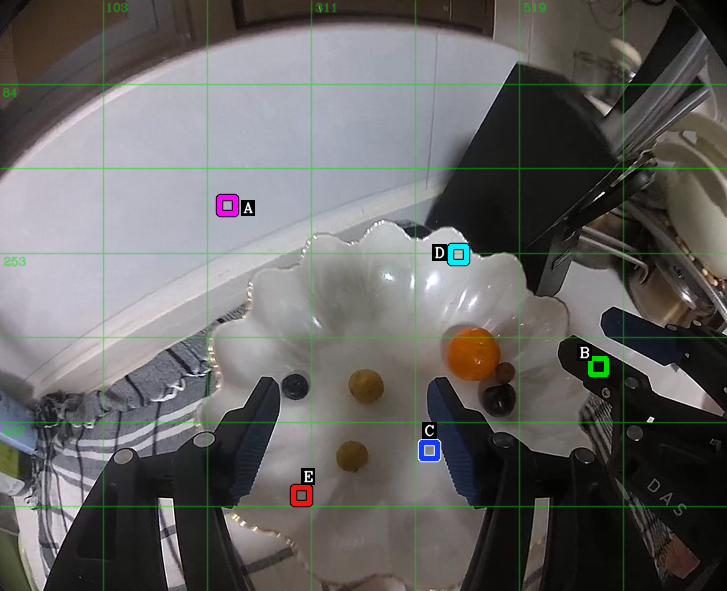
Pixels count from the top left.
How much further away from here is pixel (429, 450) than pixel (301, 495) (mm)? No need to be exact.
Approximately 37 millimeters.

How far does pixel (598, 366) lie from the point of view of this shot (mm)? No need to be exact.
Approximately 98 millimeters.

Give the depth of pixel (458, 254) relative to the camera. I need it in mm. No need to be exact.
Approximately 263 millimeters.

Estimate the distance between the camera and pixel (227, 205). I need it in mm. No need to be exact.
Approximately 234 millimeters.

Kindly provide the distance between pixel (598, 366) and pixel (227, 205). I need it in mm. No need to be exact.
Approximately 285 millimeters.

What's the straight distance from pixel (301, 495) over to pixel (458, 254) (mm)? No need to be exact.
Approximately 238 millimeters.

